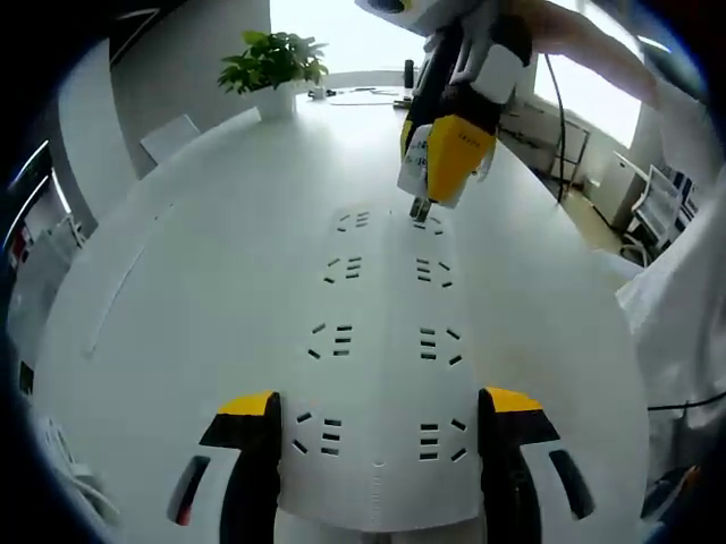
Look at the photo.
- Range to the white power strip at pixel (380, 300)? Use a full sentence.
- The white power strip at pixel (380, 300) lies at roughly 12.5 centimetres from the camera.
- Which is closest to the camera between point (331, 154) and the white desk at pixel (193, 283)? Use a full sentence.
- From the camera's viewpoint, the closer of point (331, 154) and the white desk at pixel (193, 283) is the white desk at pixel (193, 283).
- Tell me how far into the scene the charger at pixel (418, 187) sits, measured from the camera. Use a full sentence.
- The z-distance from the camera to the charger at pixel (418, 187) is 13.3 centimetres.
- Depth estimate for point (301, 117), please. Tell me briefly.
- The depth of point (301, 117) is 56.4 centimetres.
